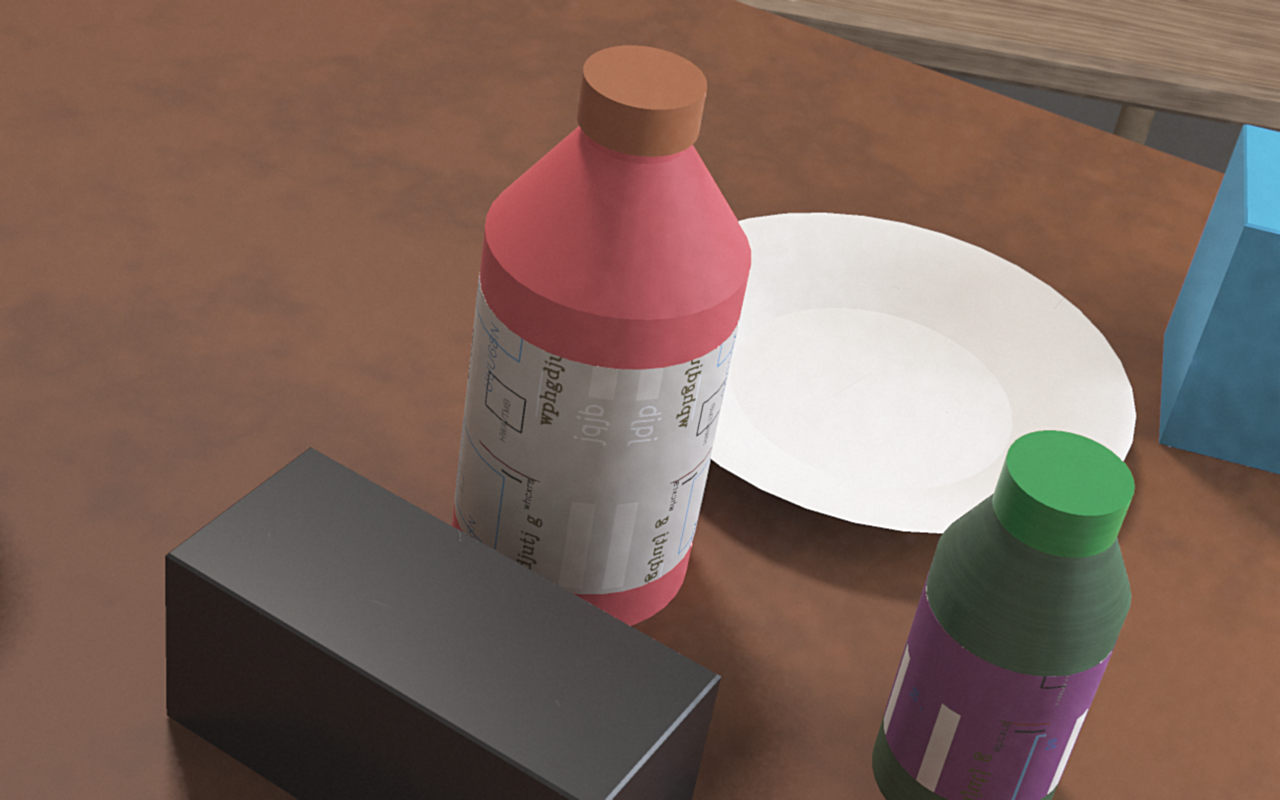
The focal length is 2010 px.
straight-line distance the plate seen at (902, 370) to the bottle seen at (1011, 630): 8 in
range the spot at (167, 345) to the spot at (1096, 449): 12 in
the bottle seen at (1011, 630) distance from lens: 18 in
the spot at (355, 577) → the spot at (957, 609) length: 6 in
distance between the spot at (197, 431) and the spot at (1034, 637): 10 in
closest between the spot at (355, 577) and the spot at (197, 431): The spot at (355, 577)
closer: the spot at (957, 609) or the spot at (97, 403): The spot at (957, 609)
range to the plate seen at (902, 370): 26 in
